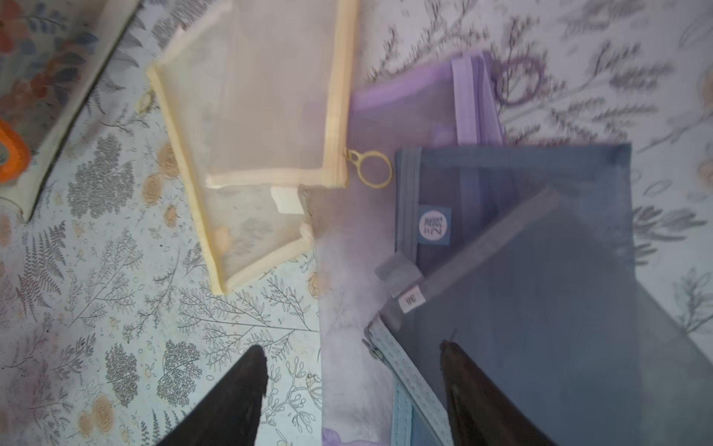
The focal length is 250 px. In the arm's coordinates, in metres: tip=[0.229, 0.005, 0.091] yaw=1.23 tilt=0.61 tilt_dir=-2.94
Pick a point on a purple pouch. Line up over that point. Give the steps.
Purple pouch: pixel (405, 108)
Spot straight below the gripper: (386, 315)
Error right in the picture ~ 0.008 m
Error up in the picture ~ 0.128 m
Picture right, in the arm's axes = (cos(yaw), sin(yaw)) = (cos(1.23), sin(1.23)) = (0.334, 0.942)
Picture up, in the arm's axes = (-sin(yaw), cos(yaw)) = (-0.942, 0.334)
Move = error right * picture right + error up * picture up = 0.008 * (0.334, 0.942) + 0.128 * (-0.942, 0.334) = (-0.118, 0.050) m
Goal = tip + move = (0.229, 0.005) + (-0.118, 0.050) = (0.111, 0.055) m
Length of the move = sqrt((-0.118)**2 + 0.050**2) = 0.128 m
Lined up before moving (within 0.02 m)? 0.128 >= 0.02, so no
